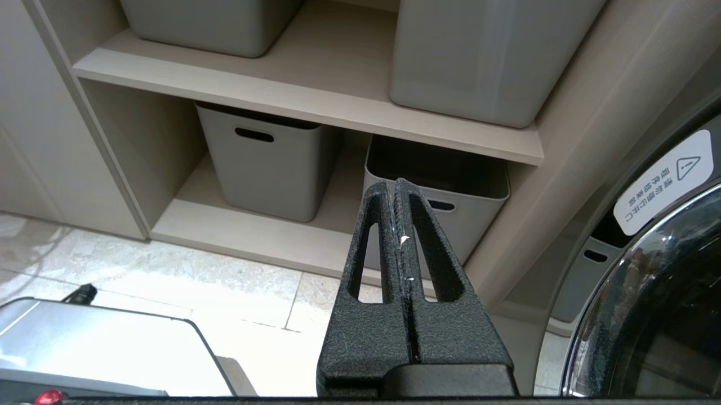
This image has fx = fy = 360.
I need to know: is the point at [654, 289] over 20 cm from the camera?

yes

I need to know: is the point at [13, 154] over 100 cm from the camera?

no

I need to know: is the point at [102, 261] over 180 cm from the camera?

no

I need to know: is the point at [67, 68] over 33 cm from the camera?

yes

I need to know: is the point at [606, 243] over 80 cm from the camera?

no

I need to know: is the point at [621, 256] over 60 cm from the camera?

no

